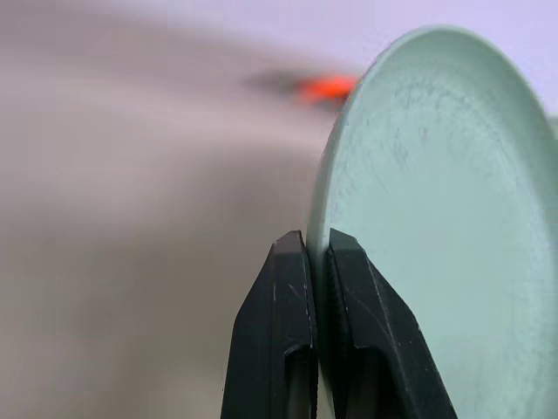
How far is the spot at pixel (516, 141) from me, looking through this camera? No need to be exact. The camera is 7 in from the spot at pixel (516, 141).
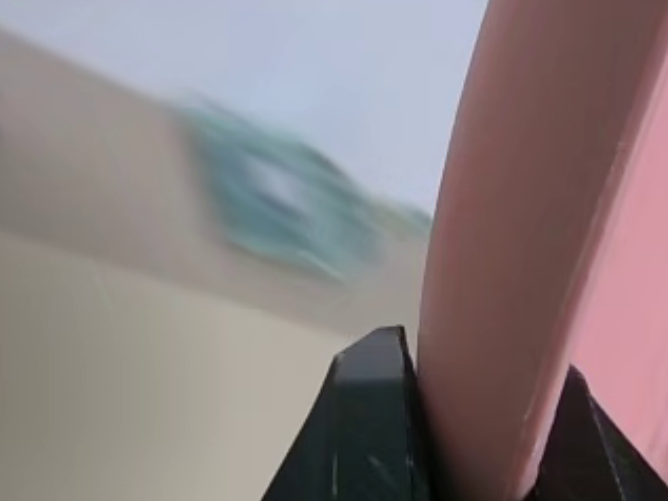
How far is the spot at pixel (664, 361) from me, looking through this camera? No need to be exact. The camera is 8 in from the spot at pixel (664, 361).
